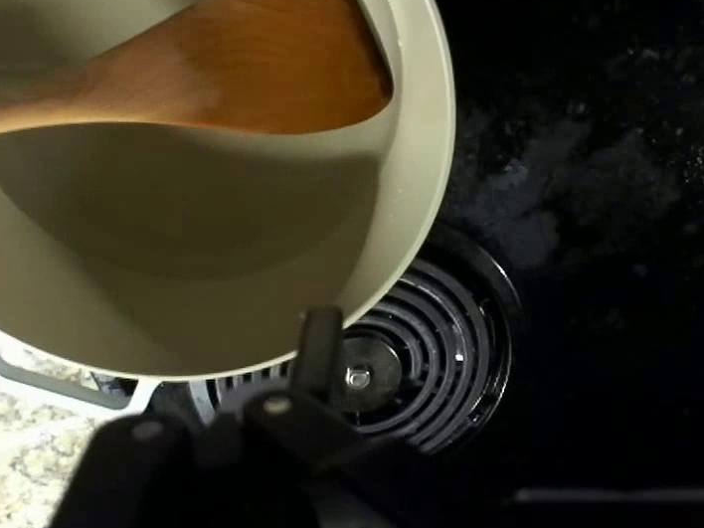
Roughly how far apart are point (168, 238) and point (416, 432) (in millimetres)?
227

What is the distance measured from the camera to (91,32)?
15.04 inches

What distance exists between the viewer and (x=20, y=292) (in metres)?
0.363

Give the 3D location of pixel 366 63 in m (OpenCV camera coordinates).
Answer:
(0.008, -0.108, 0.391)

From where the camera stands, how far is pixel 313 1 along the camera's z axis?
1.231ft

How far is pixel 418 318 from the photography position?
0.489 meters

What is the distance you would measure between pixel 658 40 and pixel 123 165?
1.067 feet

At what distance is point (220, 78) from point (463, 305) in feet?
0.724

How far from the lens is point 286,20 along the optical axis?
1.229ft

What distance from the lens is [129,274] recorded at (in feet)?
1.378

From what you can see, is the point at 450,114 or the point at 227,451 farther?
the point at 450,114

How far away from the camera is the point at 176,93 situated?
0.361 m

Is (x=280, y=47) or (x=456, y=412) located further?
(x=456, y=412)

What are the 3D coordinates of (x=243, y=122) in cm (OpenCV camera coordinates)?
(-5.6, -7.3, 38.3)

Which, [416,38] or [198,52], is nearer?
[416,38]

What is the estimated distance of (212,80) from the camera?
369 millimetres

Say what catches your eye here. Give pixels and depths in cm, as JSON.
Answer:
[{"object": "liquid", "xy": [217, 199], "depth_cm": 42.7}, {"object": "pot", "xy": [426, 144], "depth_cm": 34.9}, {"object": "spoon", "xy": [167, 81], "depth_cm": 35.8}]

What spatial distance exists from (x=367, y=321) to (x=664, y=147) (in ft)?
0.742
